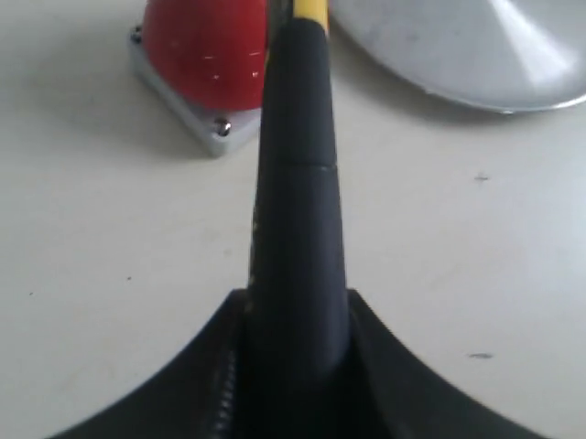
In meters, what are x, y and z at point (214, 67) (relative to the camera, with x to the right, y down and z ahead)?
(-0.038, -0.065, 0.222)

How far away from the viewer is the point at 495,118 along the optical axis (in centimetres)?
30.4

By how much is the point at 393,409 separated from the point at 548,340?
247mm

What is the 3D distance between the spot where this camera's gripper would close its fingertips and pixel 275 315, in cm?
3.4

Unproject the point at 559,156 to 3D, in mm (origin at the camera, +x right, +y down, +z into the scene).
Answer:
(178, -28, 302)

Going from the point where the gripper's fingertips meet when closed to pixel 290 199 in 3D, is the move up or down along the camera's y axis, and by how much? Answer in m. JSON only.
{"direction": "up", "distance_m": 0.032}

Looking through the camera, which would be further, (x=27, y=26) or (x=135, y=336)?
(x=27, y=26)

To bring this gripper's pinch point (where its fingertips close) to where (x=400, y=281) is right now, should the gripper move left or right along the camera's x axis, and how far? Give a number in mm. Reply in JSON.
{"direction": "right", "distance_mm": 61}

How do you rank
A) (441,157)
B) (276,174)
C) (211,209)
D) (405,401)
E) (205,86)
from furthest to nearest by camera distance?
1. (441,157)
2. (211,209)
3. (205,86)
4. (276,174)
5. (405,401)

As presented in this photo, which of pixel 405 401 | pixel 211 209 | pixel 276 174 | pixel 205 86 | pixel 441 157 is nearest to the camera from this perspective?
pixel 405 401

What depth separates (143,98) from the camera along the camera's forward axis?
272 mm

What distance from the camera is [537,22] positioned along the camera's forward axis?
1.082 ft

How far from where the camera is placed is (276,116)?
0.371 ft

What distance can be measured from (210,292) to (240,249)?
28 millimetres

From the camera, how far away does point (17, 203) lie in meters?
0.24

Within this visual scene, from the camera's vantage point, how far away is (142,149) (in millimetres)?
263

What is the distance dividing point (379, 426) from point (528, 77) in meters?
0.32

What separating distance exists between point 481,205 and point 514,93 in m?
0.08

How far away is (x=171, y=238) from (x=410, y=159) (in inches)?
6.05

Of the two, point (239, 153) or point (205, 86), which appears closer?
point (205, 86)

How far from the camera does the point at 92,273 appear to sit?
23.9 centimetres

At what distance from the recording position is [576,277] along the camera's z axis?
10.93 inches

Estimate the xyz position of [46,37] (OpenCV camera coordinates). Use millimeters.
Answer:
(-148, -98, 276)

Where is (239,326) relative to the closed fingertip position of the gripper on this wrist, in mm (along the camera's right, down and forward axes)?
(-12, -6, -29)

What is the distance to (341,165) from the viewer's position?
0.28 meters

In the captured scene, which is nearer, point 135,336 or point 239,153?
point 135,336
